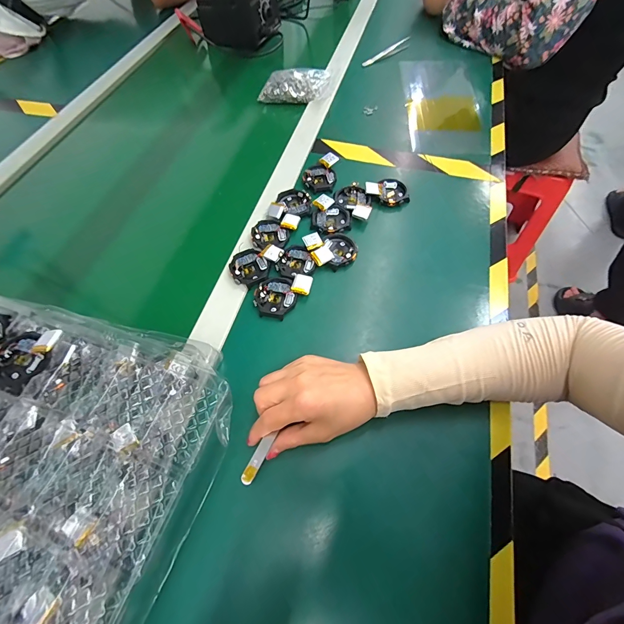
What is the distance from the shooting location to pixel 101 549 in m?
0.232

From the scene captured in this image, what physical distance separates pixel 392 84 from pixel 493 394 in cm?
61.0

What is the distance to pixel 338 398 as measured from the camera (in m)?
0.270

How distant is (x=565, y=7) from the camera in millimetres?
579

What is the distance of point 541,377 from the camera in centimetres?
28.1

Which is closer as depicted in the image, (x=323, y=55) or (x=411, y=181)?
(x=411, y=181)

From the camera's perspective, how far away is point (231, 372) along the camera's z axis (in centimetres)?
33.6

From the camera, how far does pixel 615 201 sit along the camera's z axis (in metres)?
1.537

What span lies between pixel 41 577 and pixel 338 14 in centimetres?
122.8

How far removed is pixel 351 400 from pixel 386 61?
0.746 meters

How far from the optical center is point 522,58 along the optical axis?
640 mm

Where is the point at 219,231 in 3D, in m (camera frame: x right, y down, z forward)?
(-0.278, -0.242, 0.976)

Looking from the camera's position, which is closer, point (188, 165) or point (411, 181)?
point (411, 181)

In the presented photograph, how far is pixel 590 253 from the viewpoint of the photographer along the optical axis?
140.6 centimetres

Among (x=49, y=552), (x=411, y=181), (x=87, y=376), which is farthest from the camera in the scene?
(x=411, y=181)

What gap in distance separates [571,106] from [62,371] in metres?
1.145

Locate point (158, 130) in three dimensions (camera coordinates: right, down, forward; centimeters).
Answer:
(-41.6, -49.4, 88.0)

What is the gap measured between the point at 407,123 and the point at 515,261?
96.8 cm

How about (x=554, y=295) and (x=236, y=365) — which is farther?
(x=554, y=295)

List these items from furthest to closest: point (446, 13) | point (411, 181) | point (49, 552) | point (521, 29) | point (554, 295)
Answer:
point (554, 295), point (446, 13), point (521, 29), point (411, 181), point (49, 552)

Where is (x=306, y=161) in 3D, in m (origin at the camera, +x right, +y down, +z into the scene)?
(-0.008, -0.234, 0.505)

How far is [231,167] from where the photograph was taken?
0.964 m

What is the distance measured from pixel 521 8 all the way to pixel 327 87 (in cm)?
39.5
